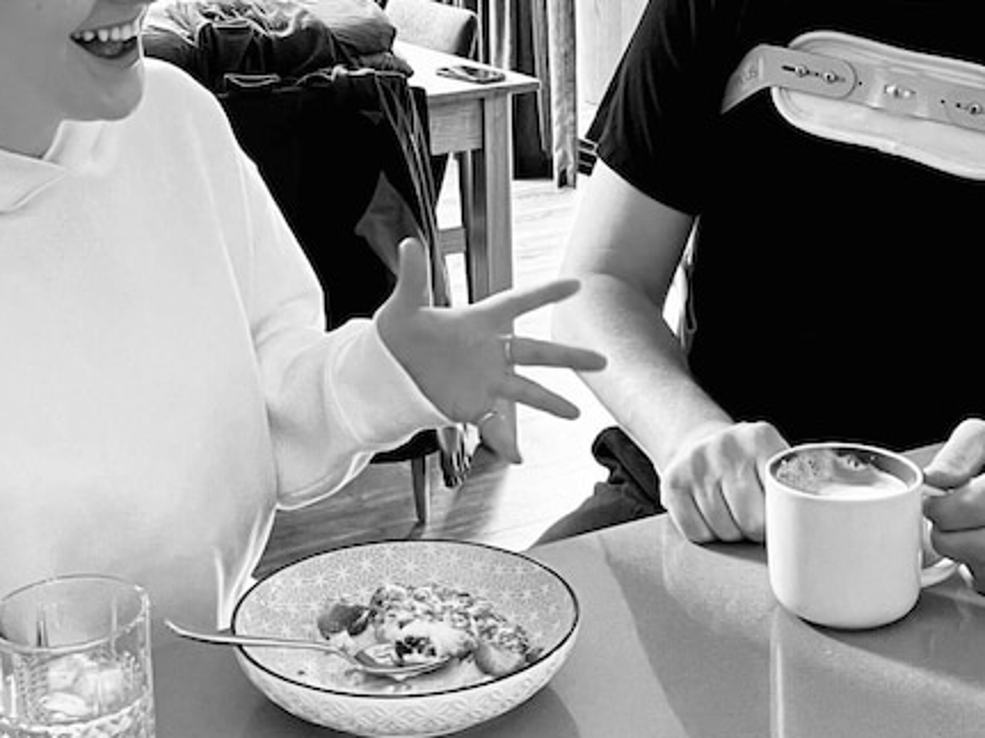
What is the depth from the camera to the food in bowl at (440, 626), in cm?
120.0
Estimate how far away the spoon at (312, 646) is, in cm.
115.8
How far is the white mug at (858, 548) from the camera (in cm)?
124.3
